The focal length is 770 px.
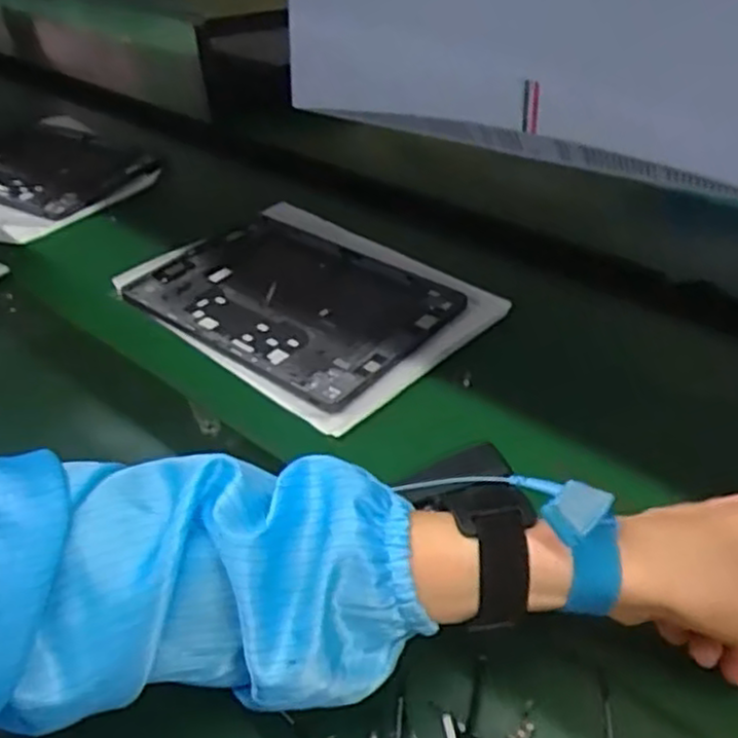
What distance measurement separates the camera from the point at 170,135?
930 millimetres

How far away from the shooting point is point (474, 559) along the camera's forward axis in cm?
32.9

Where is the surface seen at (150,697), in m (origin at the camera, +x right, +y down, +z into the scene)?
(-0.106, 0.159, 0.373)

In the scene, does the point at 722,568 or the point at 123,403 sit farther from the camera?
the point at 123,403

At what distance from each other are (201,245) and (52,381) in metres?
0.195

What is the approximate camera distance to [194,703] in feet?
1.227

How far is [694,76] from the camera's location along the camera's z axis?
0.586 meters

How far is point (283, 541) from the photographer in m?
0.315

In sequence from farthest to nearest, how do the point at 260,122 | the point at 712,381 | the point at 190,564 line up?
the point at 260,122, the point at 712,381, the point at 190,564

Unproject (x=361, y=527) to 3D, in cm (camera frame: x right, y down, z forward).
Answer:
(-0.3, 6.5, 31.5)

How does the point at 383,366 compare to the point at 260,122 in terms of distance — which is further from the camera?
the point at 260,122

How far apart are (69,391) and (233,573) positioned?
35.2 centimetres

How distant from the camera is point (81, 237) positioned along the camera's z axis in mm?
760

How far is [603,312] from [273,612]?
1.359 feet

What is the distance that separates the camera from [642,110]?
0.620 meters

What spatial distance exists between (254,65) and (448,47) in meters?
0.508

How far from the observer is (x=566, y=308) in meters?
0.635

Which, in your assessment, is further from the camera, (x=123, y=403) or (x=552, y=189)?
(x=552, y=189)

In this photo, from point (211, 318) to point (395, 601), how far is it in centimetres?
36.7

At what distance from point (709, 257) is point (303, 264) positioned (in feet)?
1.497

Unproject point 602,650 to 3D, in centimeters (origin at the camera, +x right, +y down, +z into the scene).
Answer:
(11.8, 14.2, 38.9)

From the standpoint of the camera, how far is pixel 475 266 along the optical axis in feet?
2.208

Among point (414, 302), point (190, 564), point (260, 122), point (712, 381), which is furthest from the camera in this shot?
point (260, 122)
